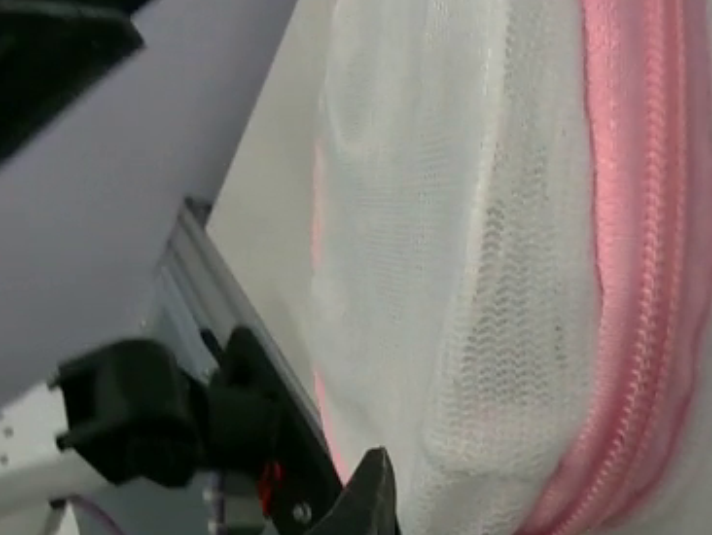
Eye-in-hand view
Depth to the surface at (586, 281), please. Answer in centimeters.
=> 8.3 centimeters or so.
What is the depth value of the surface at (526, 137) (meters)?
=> Estimated at 0.084 meters.
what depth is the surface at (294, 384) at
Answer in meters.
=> It's 0.558 meters away.
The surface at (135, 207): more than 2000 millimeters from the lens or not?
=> no
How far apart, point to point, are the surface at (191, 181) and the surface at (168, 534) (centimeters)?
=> 34.2 centimeters
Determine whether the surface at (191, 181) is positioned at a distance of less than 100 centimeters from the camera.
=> yes
